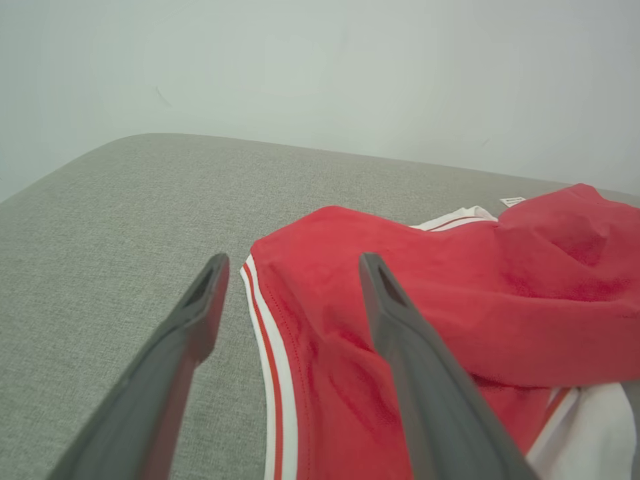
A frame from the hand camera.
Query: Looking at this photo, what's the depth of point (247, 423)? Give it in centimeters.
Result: 15.8
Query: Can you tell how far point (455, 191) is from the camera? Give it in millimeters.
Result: 367
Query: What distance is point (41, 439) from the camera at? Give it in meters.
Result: 0.138
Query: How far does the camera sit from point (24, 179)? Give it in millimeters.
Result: 667
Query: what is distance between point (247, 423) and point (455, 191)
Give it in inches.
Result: 12.4
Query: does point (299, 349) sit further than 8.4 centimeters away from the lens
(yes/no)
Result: yes
